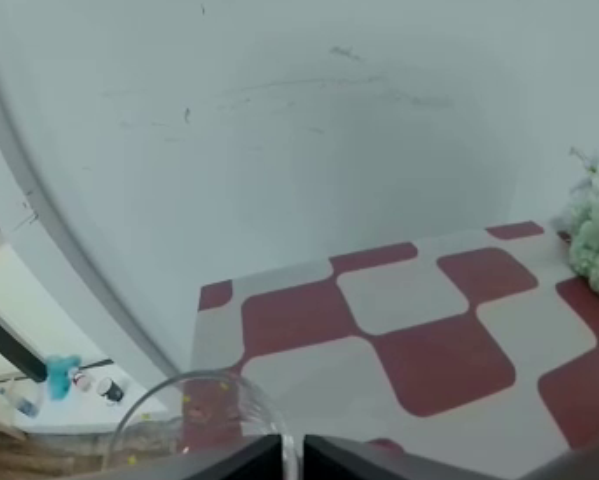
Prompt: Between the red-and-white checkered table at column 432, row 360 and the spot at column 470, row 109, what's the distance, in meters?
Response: Roughly 0.450 m.

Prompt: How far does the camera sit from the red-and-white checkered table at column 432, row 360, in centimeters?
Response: Roughly 14.7 cm.

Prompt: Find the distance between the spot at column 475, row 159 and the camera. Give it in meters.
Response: Roughly 0.450 m.

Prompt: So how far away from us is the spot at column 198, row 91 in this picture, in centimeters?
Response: Roughly 35.1 cm.

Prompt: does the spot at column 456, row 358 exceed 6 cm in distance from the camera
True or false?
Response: True.

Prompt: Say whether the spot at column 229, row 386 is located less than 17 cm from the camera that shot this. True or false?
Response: True.

